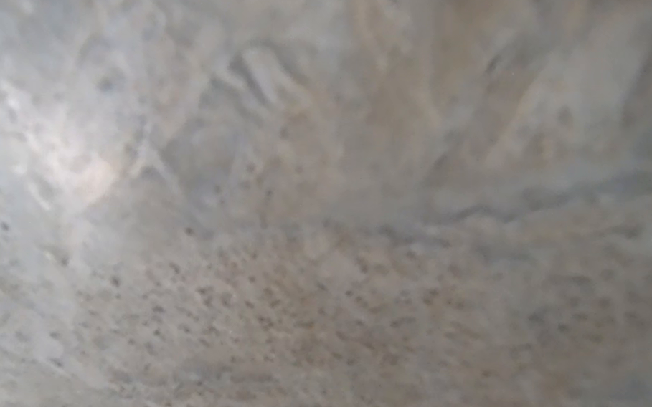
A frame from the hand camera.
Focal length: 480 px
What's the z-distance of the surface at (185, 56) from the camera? Estimated at 0.049 metres.
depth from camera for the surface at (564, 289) It's 0.062 metres away.
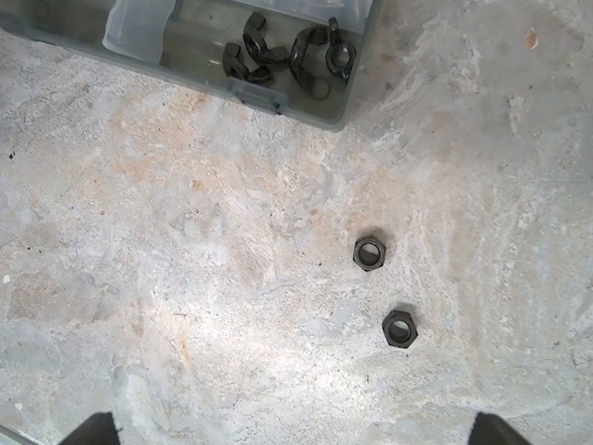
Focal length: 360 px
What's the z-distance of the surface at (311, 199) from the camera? Estimated at 0.262 metres.
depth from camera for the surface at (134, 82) It's 0.285 metres away.
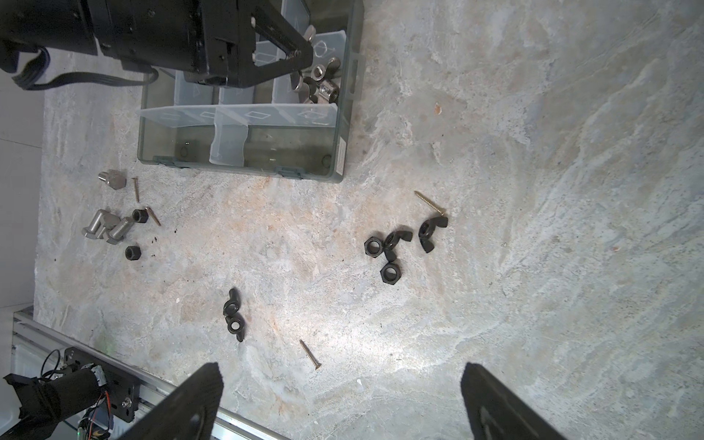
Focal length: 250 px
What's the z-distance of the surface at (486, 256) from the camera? Estimated at 0.253 metres.
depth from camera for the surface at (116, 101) It's 0.435 metres away.
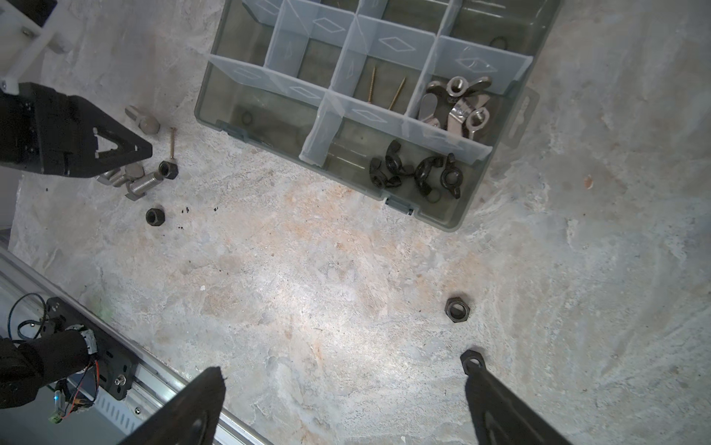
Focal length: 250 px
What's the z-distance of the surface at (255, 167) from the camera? Estimated at 0.314 metres.
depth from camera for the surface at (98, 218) It's 0.390 metres away.
